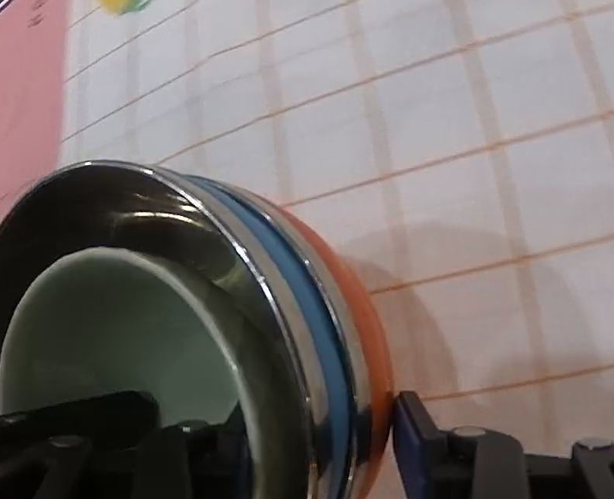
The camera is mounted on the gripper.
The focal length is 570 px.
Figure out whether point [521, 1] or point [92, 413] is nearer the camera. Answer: point [92, 413]
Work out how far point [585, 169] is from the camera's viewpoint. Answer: approx. 8.4 inches
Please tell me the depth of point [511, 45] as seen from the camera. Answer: approx. 9.2 inches
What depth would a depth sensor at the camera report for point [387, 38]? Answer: approx. 10.4 inches
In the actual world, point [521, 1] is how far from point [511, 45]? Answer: approx. 0.9 inches
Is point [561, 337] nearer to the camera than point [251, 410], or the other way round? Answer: point [251, 410]
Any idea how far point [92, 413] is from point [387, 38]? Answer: approx. 8.3 inches
